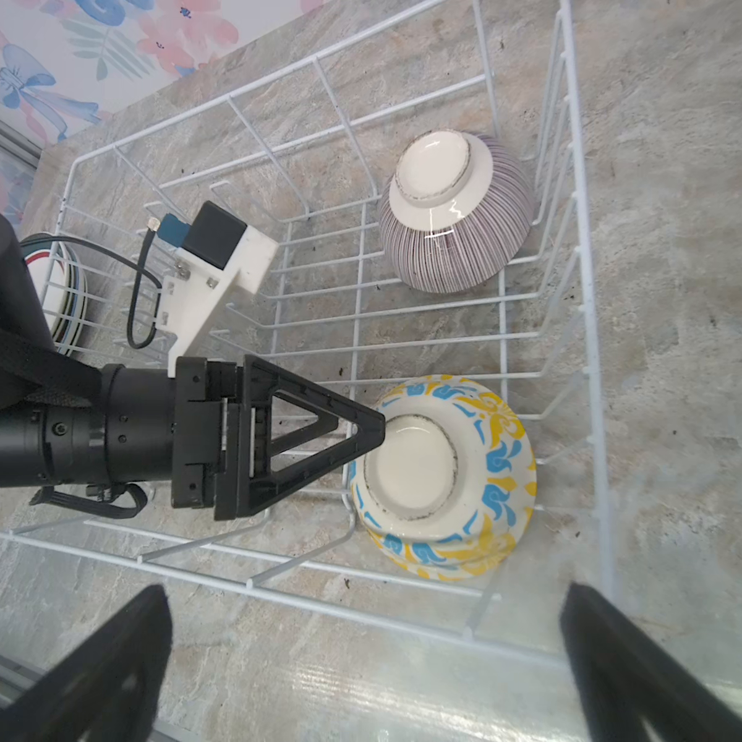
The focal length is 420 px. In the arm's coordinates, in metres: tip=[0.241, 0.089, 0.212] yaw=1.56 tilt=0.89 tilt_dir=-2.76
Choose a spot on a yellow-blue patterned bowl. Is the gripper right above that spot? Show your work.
Yellow-blue patterned bowl: pixel (491, 503)
Spot straight below the gripper: (482, 560)
Gap right in the picture ≈ 0.010 m
Gap up in the picture ≈ 0.027 m
Picture right, in the arm's axes = (cos(yaw), sin(yaw)) = (cos(1.56), sin(1.56)) = (0.011, 1.000)
Picture up, in the arm's axes = (-sin(yaw), cos(yaw)) = (-1.000, 0.011)
Move = gap right × picture right + gap up × picture up = 0.010 × (0.011, 1.000) + 0.027 × (-1.000, 0.011) = (-0.027, 0.010) m
Goal = tip + move = (0.241, 0.089) + (-0.027, 0.010) = (0.214, 0.099) m
Distance to move = √((-0.027)² + 0.010²) = 0.029 m
Lined up (within 0.02 m)? 0.029 ≥ 0.02, so no
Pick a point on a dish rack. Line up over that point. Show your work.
Dish rack: pixel (334, 320)
Spot straight below the gripper: (482, 560)
Gap right in the picture ≈ -0.121 m
Gap up in the picture ≈ 0.178 m
Picture right, in the arm's axes = (cos(yaw), sin(yaw)) = (cos(1.56), sin(1.56)) = (0.011, 1.000)
Picture up, in the arm's axes = (-sin(yaw), cos(yaw)) = (-1.000, 0.011)
Move = gap right × picture right + gap up × picture up = -0.121 × (0.011, 1.000) + 0.178 × (-1.000, 0.011) = (-0.179, -0.119) m
Goal = tip + move = (0.241, 0.089) + (-0.179, -0.119) = (0.062, -0.030) m
Distance to move = √((-0.179)² + (-0.119)²) = 0.215 m
Lined up to begin with (within 0.02 m)? 0.215 ≥ 0.02, so no
